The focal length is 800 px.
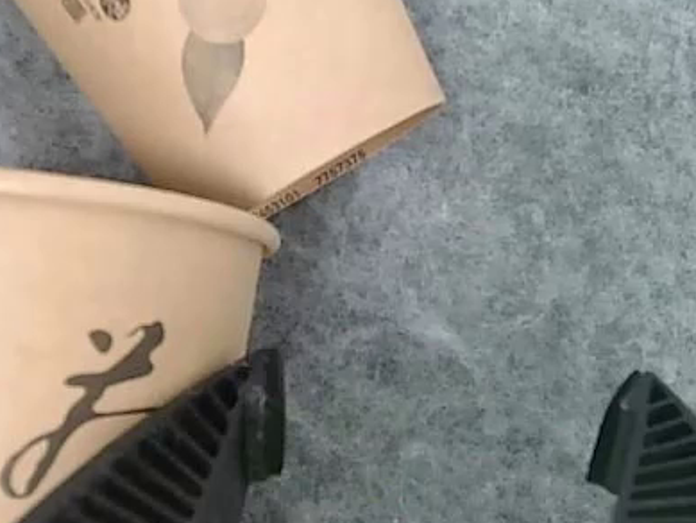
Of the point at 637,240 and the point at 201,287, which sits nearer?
the point at 201,287

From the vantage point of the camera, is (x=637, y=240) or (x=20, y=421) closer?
(x=20, y=421)

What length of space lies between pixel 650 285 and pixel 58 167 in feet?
0.435

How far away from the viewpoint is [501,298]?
0.178 m

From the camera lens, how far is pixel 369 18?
0.424 feet

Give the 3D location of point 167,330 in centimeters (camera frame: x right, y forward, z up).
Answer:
(-2.4, 10.8, -0.9)

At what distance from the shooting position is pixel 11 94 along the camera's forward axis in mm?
165

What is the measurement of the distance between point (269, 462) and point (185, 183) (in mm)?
47

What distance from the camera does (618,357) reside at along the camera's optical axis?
0.180m

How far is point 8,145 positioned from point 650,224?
143 mm

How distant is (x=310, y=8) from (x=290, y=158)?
2.3 centimetres

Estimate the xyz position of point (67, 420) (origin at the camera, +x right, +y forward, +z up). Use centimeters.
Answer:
(-3.5, 10.1, -2.0)

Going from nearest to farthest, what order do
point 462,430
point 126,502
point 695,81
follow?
point 126,502, point 462,430, point 695,81

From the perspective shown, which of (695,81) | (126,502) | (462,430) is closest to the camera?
(126,502)

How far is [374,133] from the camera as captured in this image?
0.413ft

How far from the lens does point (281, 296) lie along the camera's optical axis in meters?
0.169

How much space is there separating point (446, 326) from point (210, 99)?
77 mm

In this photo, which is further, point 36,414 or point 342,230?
point 342,230

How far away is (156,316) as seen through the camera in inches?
4.20

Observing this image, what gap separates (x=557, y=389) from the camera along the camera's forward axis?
176 mm

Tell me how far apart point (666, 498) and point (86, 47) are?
10.7 cm

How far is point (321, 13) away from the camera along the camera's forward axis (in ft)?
0.407

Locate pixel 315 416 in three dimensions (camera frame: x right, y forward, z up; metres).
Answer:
(-0.007, 0.165, -0.032)
